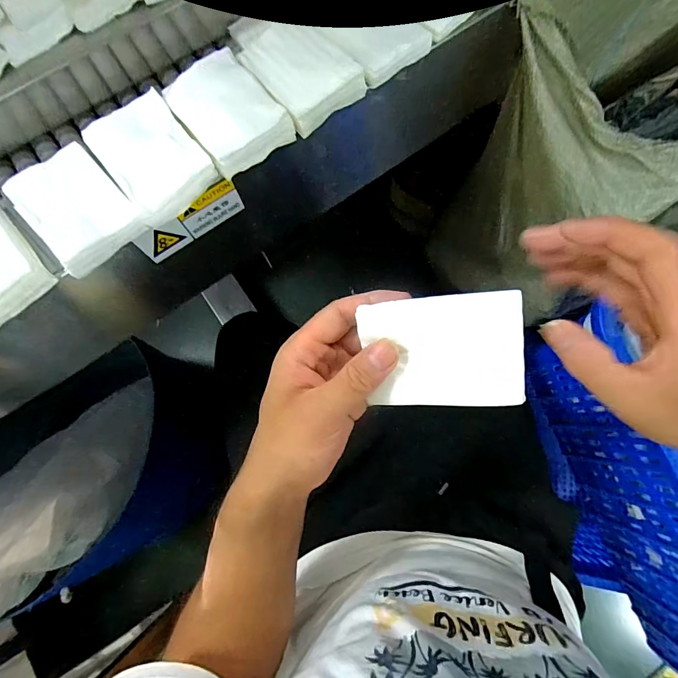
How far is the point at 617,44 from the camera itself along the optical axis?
2.025 ft

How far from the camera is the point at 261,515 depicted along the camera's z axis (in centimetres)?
26.7

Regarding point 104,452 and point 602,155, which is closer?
point 602,155

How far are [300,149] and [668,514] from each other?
989 millimetres

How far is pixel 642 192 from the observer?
0.51 m

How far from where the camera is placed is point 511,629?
0.29m

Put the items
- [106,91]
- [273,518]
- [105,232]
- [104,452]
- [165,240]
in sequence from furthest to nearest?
[104,452]
[106,91]
[165,240]
[105,232]
[273,518]

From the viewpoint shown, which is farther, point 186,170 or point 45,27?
point 45,27

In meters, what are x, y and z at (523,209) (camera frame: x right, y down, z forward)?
(0.265, -0.185, 0.564)

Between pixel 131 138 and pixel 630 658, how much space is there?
61.79 inches

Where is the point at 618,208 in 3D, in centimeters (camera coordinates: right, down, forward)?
(36.7, -17.1, 51.6)

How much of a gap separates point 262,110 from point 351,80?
81mm

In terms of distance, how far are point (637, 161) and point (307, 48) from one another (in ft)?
1.37

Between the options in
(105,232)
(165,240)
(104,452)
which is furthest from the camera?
(104,452)

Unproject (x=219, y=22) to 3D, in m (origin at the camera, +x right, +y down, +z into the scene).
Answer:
(-0.143, -0.378, 0.469)

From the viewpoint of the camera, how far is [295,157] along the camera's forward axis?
969 mm

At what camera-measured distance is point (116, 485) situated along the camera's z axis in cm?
74.1

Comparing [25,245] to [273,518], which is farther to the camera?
[25,245]

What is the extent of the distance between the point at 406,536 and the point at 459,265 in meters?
0.51

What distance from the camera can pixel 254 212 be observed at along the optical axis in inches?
40.65

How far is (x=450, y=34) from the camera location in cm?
36.4

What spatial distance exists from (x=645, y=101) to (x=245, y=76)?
799mm

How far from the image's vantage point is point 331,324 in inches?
10.59
